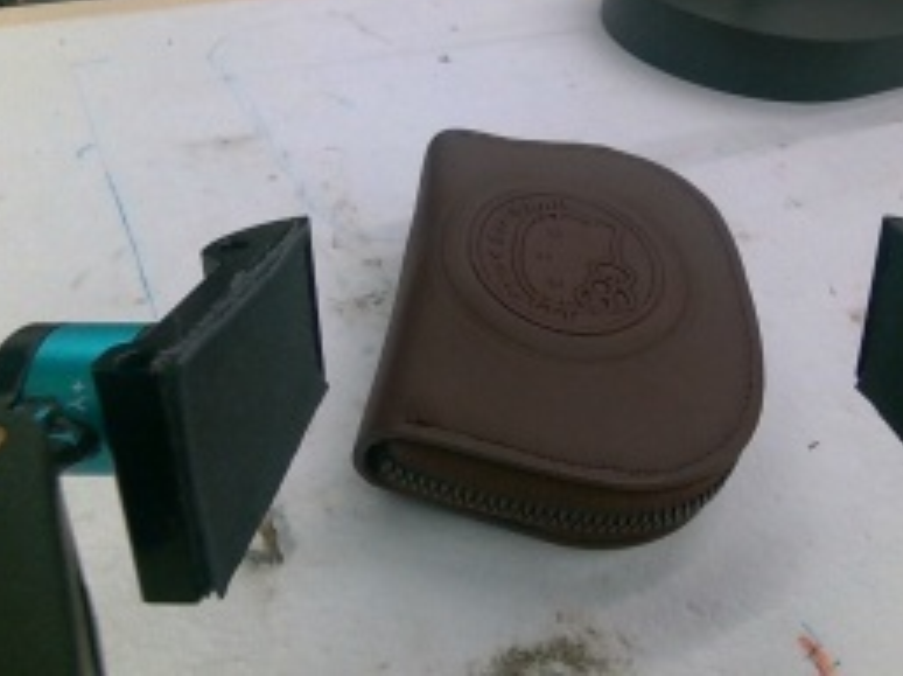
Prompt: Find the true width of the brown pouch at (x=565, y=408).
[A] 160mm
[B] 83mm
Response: [B]

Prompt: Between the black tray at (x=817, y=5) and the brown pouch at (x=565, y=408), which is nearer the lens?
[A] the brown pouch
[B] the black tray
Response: [A]

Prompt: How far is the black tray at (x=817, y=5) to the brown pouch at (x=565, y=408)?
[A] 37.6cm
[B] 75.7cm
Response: [A]

